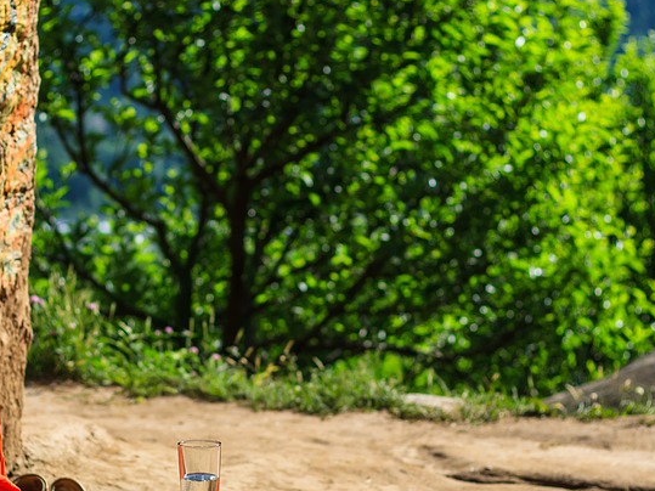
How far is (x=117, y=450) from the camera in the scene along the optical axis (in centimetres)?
720

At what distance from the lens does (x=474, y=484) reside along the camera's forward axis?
23.2 ft

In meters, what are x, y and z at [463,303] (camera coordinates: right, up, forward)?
(1.13, -0.48, 11.88)

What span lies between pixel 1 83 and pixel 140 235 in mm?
7037

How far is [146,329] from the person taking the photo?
33.7 ft

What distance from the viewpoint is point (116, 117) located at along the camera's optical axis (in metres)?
12.1

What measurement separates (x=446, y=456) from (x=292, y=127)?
177 inches

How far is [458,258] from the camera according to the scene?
11.6m

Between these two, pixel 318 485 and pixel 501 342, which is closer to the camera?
pixel 318 485

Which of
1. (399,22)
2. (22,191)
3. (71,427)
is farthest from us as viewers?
(399,22)

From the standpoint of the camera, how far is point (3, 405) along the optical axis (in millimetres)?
5955

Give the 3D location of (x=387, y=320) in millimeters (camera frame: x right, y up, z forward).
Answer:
(506, -638, 12173)

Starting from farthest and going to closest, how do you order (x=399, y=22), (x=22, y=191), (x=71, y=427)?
(x=399, y=22)
(x=71, y=427)
(x=22, y=191)

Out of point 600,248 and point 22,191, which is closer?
point 22,191

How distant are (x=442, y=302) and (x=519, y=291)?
643 millimetres

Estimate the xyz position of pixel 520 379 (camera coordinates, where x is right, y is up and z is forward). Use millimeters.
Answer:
(1716, -1197, 12737)

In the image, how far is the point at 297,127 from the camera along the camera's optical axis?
11.4m

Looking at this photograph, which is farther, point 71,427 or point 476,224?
point 476,224

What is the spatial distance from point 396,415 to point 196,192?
4.37 m

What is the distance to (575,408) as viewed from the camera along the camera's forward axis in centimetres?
903

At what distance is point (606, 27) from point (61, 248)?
10.4 meters

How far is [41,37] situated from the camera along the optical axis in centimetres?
1167

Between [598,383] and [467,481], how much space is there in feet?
9.29
